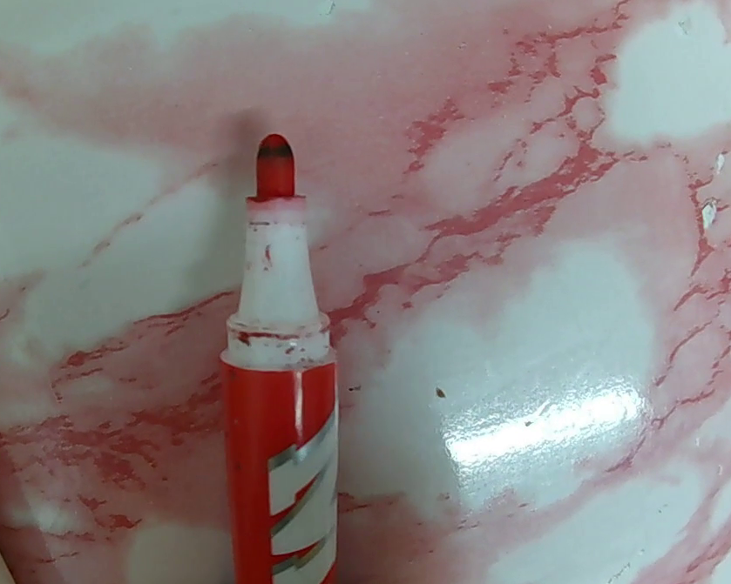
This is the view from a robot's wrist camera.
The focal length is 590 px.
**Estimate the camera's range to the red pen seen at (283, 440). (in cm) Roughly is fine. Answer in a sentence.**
From the lens, the red pen seen at (283, 440) is about 7 cm away.

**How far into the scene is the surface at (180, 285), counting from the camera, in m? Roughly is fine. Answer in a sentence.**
From where the picture was taken, the surface at (180, 285) is about 0.08 m away.

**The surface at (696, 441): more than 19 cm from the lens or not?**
no

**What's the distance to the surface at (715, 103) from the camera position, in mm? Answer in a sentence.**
Relative to the camera, the surface at (715, 103) sits at a depth of 84 mm.

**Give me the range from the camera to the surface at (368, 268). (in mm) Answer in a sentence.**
The range from the camera to the surface at (368, 268) is 80 mm.

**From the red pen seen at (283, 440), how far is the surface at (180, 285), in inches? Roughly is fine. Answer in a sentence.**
The direct distance between the red pen seen at (283, 440) and the surface at (180, 285) works out to 1 in.

